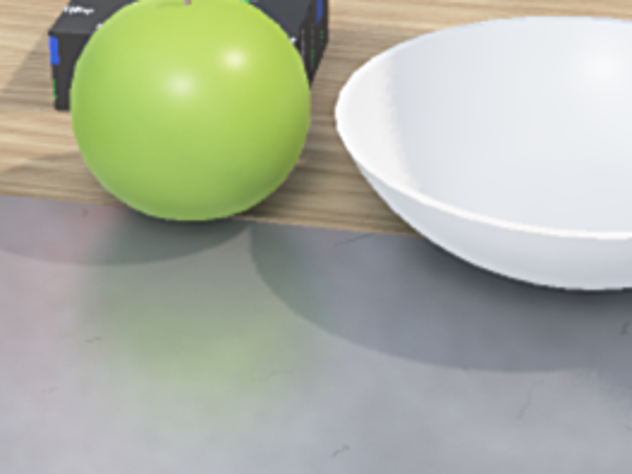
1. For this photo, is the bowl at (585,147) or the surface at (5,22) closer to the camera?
bowl at (585,147)
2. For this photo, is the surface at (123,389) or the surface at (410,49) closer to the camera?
surface at (123,389)
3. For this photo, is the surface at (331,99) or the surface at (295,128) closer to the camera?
surface at (295,128)
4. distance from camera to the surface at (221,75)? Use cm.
59
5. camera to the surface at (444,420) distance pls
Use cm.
53
